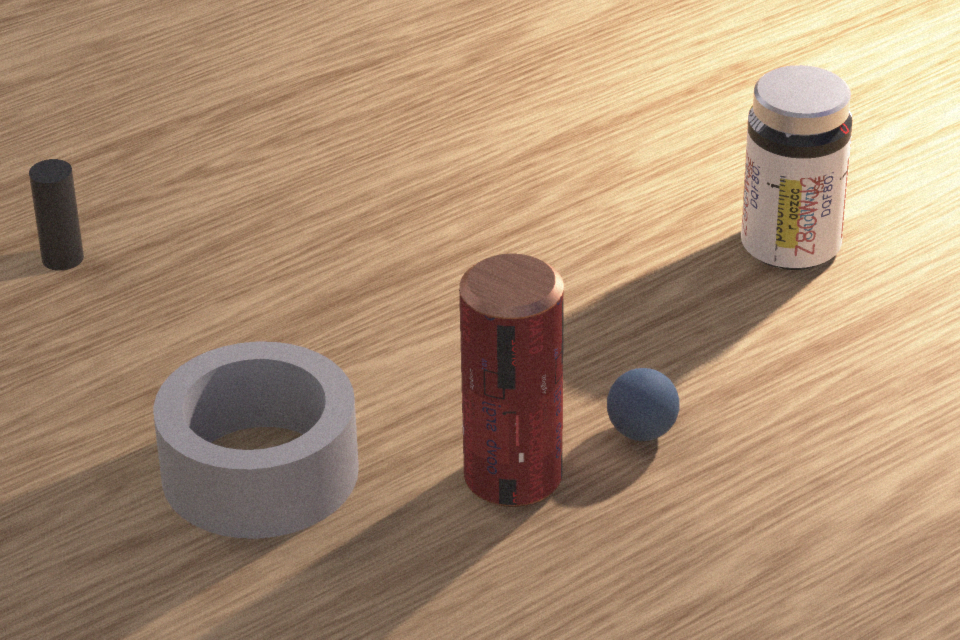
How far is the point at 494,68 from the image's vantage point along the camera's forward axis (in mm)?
1702

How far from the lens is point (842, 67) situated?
1.696 meters

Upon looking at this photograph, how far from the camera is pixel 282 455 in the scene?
131.6 centimetres

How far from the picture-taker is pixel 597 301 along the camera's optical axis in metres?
1.496

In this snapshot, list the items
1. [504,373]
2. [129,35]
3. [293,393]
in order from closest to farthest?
1. [504,373]
2. [293,393]
3. [129,35]

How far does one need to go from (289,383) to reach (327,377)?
0.097ft

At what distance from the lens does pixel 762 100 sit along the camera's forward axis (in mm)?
1460

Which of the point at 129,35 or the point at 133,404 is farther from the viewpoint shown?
the point at 129,35

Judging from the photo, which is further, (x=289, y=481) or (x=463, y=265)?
(x=463, y=265)

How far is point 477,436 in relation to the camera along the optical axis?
1.328 m

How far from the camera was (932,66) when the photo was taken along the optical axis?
1.696m

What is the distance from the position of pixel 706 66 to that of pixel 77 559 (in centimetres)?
59.7

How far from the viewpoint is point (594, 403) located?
142.1 centimetres

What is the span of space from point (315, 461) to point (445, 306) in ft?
0.663

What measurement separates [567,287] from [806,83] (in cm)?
18.4

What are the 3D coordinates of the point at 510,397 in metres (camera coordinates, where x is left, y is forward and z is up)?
(-0.016, 1.302, -0.040)

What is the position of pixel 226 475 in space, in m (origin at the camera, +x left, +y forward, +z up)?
(0.131, 1.312, -0.080)

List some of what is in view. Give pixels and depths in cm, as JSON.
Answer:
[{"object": "ball", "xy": [643, 404], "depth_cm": 136.9}, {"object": "can", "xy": [512, 379], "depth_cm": 129.5}]
